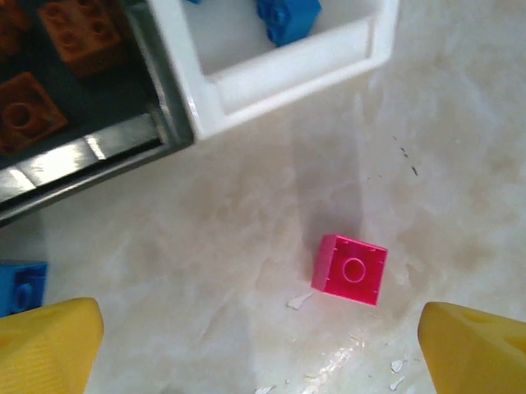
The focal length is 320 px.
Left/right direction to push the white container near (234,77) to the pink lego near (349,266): right.
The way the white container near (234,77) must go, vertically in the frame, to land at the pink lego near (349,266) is down.
